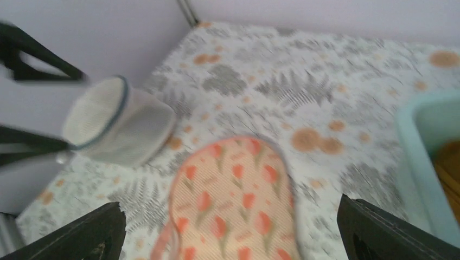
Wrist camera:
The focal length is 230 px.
Query: The mint-green plastic bin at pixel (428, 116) is on the left or the right of the end effector?
Result: Pretty sure it's right.
Query: By how much should the gripper move forward to bring its tips level with the mint-green plastic bin?
Result: Close to 13.7 cm.
